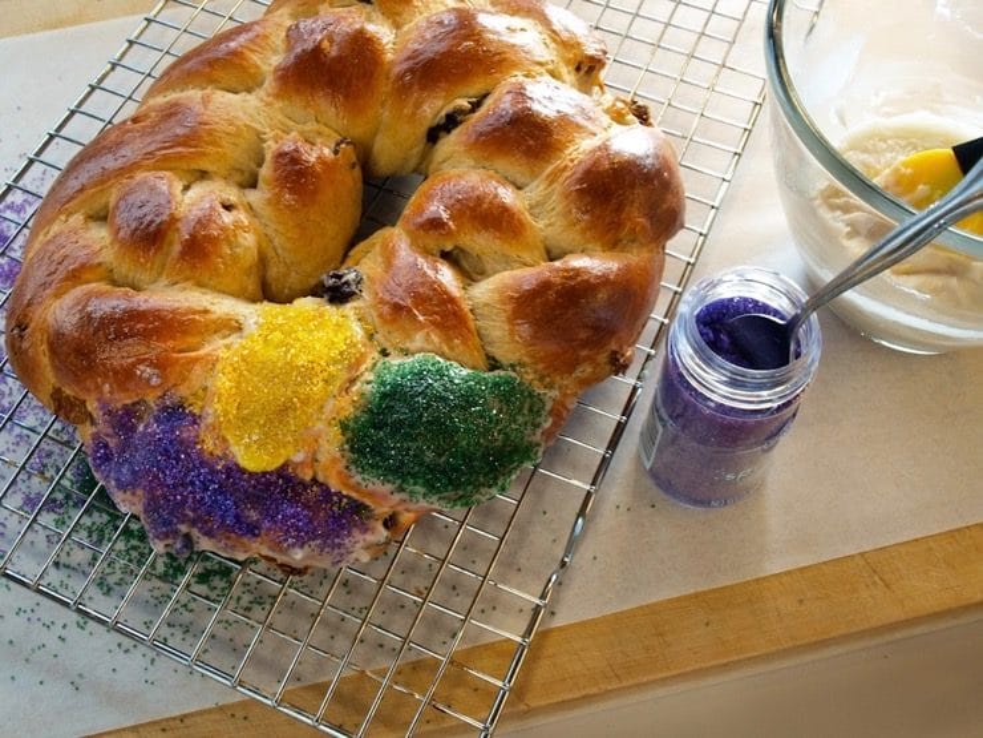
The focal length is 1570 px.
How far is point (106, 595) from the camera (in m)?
0.615
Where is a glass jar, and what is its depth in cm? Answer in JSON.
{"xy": [724, 392], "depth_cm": 57.1}
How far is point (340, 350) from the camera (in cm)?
55.9
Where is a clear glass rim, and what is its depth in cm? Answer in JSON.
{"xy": [737, 375], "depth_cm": 55.9}
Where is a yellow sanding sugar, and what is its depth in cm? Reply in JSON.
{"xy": [283, 379], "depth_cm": 55.3}
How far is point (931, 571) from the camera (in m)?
0.622
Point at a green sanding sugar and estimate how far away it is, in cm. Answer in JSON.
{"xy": [443, 431], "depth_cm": 55.4}
